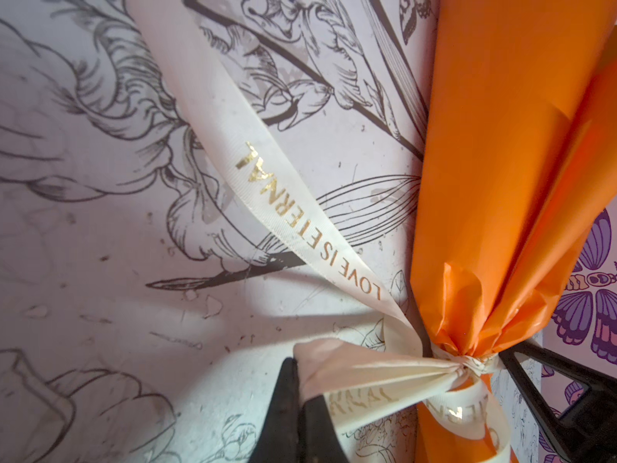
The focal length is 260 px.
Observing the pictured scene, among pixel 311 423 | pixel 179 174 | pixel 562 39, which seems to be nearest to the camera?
pixel 311 423

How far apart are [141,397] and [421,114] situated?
0.227 meters

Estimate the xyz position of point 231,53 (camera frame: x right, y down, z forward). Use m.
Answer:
(-0.031, -0.066, 0.100)

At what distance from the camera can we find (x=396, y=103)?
17.9 centimetres

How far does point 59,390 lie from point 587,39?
25.4 centimetres

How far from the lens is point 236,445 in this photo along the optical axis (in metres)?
0.105

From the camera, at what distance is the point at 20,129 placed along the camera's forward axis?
0.063 m

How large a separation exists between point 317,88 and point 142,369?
0.435 ft

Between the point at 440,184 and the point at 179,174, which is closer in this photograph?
the point at 179,174

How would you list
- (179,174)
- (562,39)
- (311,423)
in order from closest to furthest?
(311,423) → (179,174) → (562,39)

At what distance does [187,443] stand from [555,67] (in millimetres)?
230

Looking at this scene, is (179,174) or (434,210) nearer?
(179,174)

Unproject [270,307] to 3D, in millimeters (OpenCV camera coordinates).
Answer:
(-17, 31, 115)

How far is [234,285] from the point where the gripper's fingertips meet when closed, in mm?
39

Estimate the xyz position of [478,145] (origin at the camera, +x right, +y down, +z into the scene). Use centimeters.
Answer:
(9.7, -4.7, 15.3)

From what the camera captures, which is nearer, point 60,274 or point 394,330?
point 60,274

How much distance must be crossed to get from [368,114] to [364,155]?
0.079 feet

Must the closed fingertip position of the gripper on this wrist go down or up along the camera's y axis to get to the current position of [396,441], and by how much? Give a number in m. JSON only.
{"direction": "down", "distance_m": 0.086}

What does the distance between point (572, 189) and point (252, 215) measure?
16.7 centimetres

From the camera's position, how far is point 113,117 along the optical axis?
2.98 inches

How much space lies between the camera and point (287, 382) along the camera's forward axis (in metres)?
0.079

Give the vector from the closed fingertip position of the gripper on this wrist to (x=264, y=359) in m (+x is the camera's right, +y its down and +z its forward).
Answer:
(-0.014, 0.003, 0.018)

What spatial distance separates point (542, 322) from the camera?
0.588 feet

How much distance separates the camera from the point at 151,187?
0.083 metres

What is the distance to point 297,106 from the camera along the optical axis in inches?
4.81

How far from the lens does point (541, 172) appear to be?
14.8 cm

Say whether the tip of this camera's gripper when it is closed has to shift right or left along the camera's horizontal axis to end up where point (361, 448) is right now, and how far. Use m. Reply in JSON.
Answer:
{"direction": "right", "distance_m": 0.037}
